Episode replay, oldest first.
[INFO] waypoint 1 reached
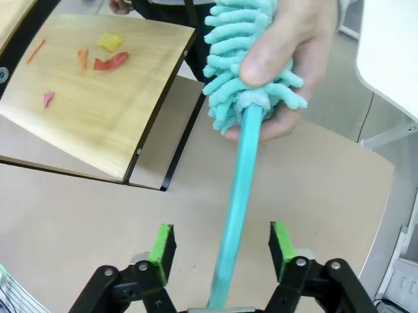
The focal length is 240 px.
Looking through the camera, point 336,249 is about 32.1 cm away.
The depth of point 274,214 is 35.4 cm.
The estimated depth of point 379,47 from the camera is 35.6 cm.
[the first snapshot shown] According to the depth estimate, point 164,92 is 25.4 cm from the camera.
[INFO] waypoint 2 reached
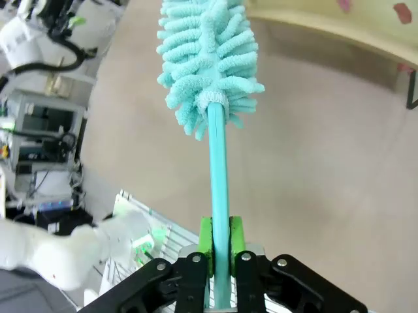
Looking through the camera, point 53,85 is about 206.1 cm away.
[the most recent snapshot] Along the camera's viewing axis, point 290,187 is 40.9 cm out.
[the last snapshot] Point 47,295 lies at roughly 246.0 cm from the camera.
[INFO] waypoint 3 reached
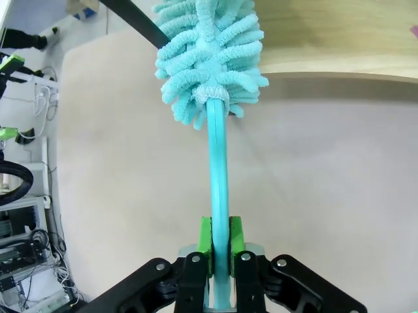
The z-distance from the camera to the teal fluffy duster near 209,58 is 13.0 cm.
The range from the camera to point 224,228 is 12.1 cm.
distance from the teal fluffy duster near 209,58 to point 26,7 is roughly 290.0 cm
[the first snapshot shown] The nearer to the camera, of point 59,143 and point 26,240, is point 59,143.
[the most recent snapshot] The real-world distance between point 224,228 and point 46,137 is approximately 191.4 cm.
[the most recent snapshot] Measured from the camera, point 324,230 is 30.4 cm away.
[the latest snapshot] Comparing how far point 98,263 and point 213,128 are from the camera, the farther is point 98,263.
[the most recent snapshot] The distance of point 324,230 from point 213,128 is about 27.4 cm.
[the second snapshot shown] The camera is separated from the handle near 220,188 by 13.0 cm.
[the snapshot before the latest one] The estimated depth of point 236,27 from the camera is 14.6 cm.
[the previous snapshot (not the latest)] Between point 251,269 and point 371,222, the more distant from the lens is point 371,222.
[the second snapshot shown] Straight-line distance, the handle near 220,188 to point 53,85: 260.9 cm.
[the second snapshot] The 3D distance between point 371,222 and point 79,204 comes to 243.7 cm.
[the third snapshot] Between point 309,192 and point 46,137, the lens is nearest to point 309,192.
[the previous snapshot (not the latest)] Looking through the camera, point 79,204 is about 218.8 cm away.
